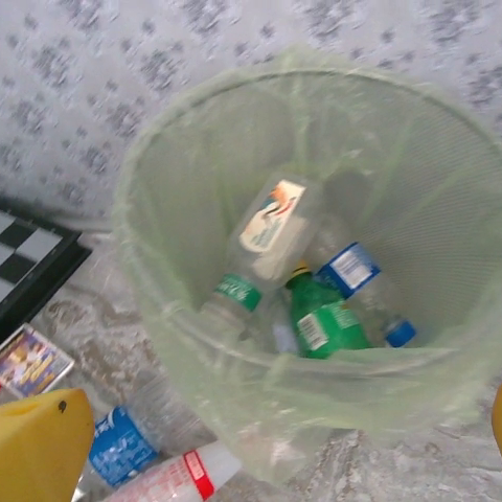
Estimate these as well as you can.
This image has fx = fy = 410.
Q: Check whether the end effector's approach axis comes within 50 millimetres of the green label @ (232, 287). Write 1 for yes and 0 for no.
A: 0
Q: Which side would I find the blue-capped bottle @ (342, 261) on relative to my fingers, left or right?
A: Right
Q: left/right distance from the fingertips to the green bottle @ (327, 328)
A: 35 millimetres to the right
Q: How far must I translate sideways so my jaws align with the white-labelled bottle @ (270, 240)?
A: 16 millimetres to the left
